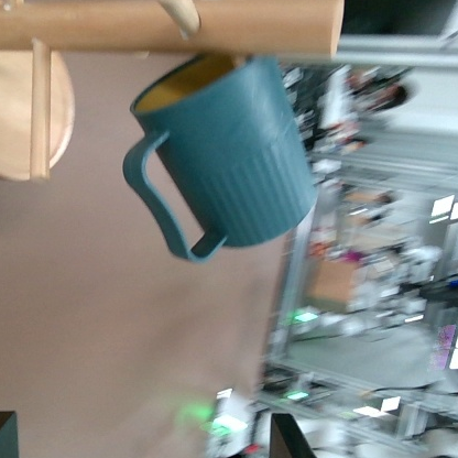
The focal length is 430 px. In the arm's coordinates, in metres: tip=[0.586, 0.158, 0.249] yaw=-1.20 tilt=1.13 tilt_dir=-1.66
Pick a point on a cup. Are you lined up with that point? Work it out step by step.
Cup: pixel (230, 155)
Where the gripper would land if it went straight down: left of the image
Gap right in the image ≈ 0.103 m
Gap up in the image ≈ 0.077 m
Image right, in the arm's axes = (cos(yaw), sin(yaw)) = (cos(-1.20), sin(-1.20)) = (0.362, -0.932)
Image up, in the arm's axes = (-sin(yaw), cos(yaw)) = (0.932, 0.362)
Move = gap right × image right + gap up × image up = 0.103 × (0.362, -0.932) + 0.077 × (0.932, 0.362) = (0.109, -0.068) m
Target = tip + move = (0.586, 0.158) + (0.109, -0.068) = (0.695, 0.090) m
Length of the move = √(0.109² + (-0.068)²) = 0.128 m
Lined up (within 0.02 m)? 0.128 ≥ 0.02, so no
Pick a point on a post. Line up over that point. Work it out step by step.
Post: pixel (104, 25)
Where the gripper would land if it went straight down: left of the image
Gap right in the image ≈ 0.098 m
Gap up in the image ≈ 0.134 m
Image right, in the arm's axes = (cos(yaw), sin(yaw)) = (cos(-1.20), sin(-1.20)) = (0.362, -0.932)
Image up, in the arm's axes = (-sin(yaw), cos(yaw)) = (0.932, 0.362)
Move = gap right × image right + gap up × image up = 0.098 × (0.362, -0.932) + 0.134 × (0.932, 0.362) = (0.160, -0.043) m
Target = tip + move = (0.586, 0.158) + (0.160, -0.043) = (0.746, 0.115) m
Length of the move = √(0.160² + (-0.043)²) = 0.166 m
Lined up before moving (within 0.02 m)? 0.166 ≥ 0.02, so no
